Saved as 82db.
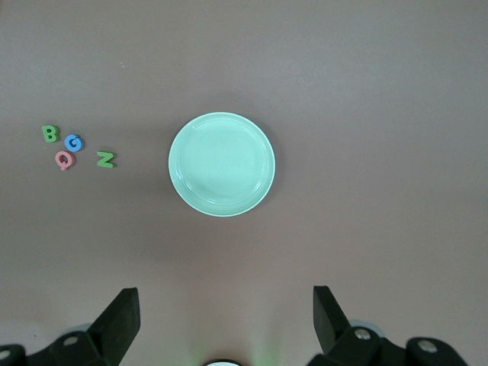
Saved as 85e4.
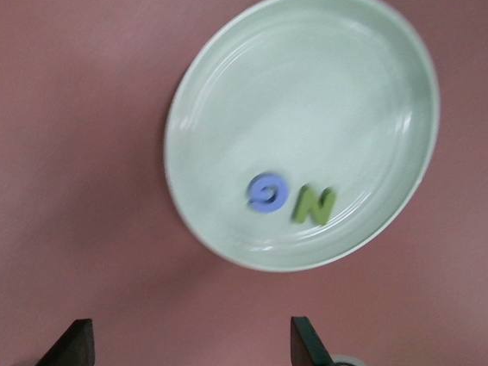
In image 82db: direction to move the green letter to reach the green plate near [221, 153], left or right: right
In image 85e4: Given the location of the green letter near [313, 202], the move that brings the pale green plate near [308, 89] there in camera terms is 1.3 centimeters right, 8.1 centimeters down and 3.1 centimeters forward.
